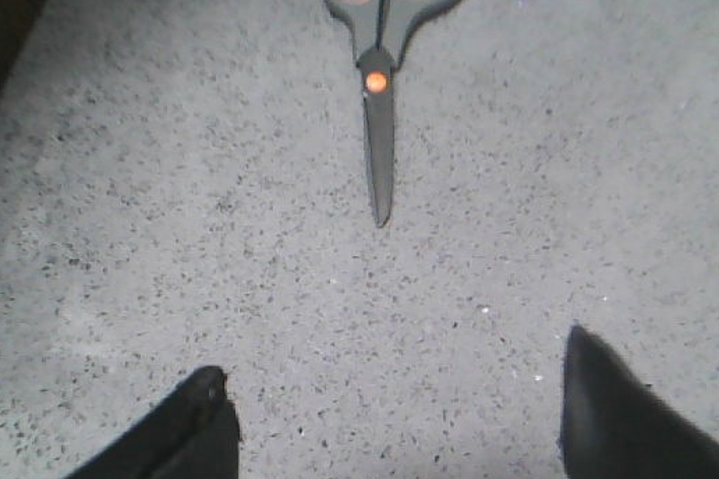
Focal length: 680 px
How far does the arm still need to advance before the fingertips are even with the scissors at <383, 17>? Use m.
0.283

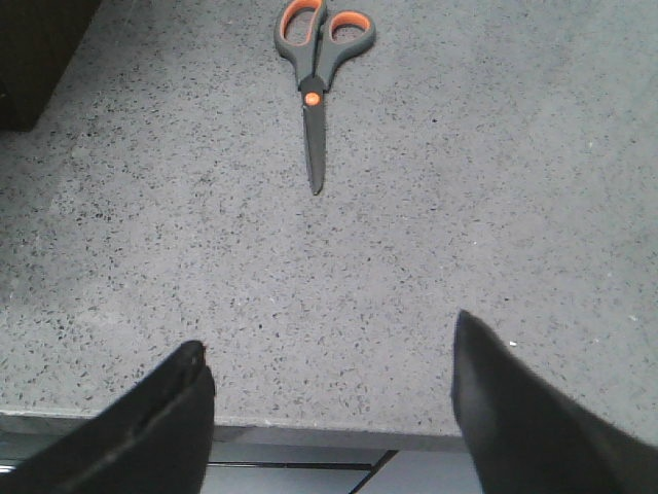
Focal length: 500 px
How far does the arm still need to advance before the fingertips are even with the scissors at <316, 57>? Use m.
0.310

